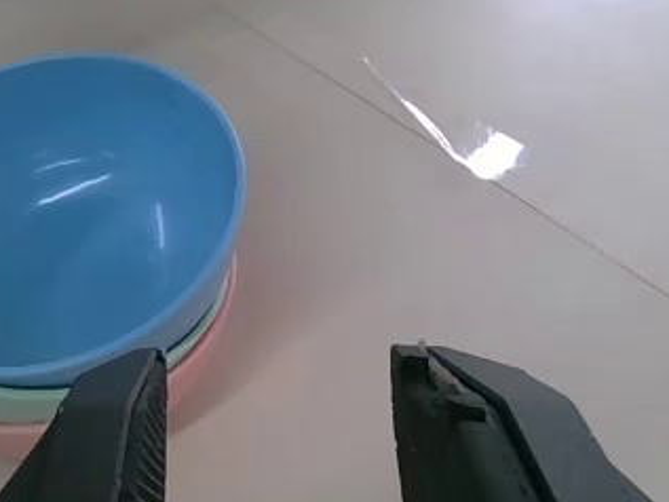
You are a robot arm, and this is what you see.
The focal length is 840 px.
Checking: how far is the pink bowl located at (7, 437) from my camera right now in cm? 25.5 cm
From the camera's point of view, is the spot at pixel (505, 159) or the spot at pixel (68, 300) farther away? the spot at pixel (505, 159)
is the spot at pixel (7, 140) closer than 64 cm to the camera yes
Which lies at a shorter distance from the camera: the spot at pixel (93, 446) or the spot at pixel (448, 64)? the spot at pixel (93, 446)
